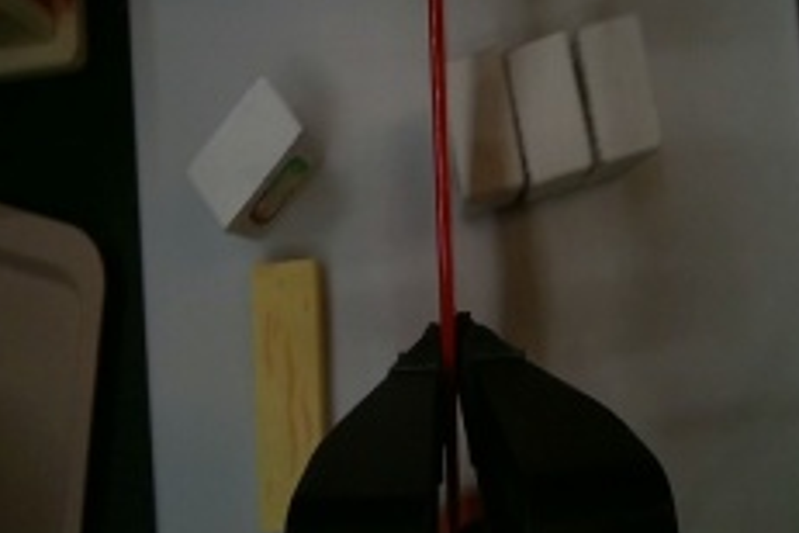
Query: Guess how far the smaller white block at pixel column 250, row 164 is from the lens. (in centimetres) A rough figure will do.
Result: Around 19 centimetres
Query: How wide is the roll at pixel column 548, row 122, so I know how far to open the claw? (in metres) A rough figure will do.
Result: Around 0.02 metres
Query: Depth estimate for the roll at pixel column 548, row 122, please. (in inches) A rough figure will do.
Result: Around 7 inches
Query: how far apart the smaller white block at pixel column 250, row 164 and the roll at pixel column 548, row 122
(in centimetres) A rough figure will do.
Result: Around 10 centimetres
